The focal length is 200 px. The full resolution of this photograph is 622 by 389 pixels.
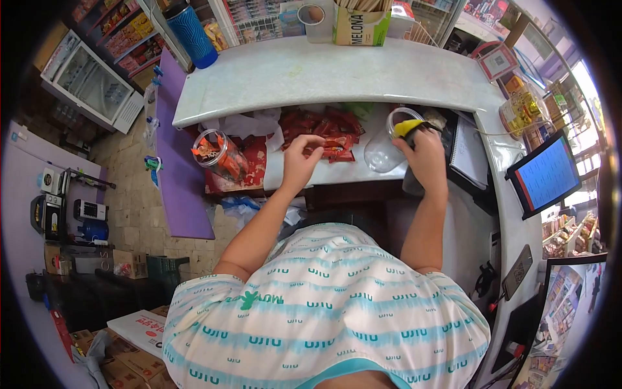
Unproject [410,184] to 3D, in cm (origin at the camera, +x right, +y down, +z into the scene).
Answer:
(18.8, -2.7, 33.8)

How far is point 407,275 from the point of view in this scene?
0.238 m

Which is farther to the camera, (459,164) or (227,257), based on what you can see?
(459,164)

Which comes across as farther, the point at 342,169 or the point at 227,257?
the point at 342,169

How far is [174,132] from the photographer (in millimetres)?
478

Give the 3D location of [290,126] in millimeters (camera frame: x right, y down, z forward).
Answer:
(-59, -221, 588)

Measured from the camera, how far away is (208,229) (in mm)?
538

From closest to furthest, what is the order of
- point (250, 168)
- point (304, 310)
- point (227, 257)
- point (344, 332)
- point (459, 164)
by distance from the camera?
point (344, 332)
point (304, 310)
point (227, 257)
point (459, 164)
point (250, 168)

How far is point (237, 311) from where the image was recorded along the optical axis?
0.585 ft

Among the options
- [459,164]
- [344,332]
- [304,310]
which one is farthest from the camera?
[459,164]

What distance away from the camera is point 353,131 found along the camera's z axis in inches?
22.26

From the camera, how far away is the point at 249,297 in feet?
0.661

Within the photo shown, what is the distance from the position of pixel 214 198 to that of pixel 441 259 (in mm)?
689

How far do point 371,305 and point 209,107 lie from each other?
1.686ft

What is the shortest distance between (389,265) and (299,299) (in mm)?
133

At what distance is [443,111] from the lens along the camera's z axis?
45.0cm

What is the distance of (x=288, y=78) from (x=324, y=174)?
0.282 meters

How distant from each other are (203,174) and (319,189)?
0.525m

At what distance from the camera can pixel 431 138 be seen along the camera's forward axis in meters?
0.259

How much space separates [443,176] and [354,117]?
14.76 inches

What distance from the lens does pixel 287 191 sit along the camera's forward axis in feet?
1.328

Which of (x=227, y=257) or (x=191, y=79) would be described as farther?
(x=191, y=79)

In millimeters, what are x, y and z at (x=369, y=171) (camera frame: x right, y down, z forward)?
(179, -79, 573)
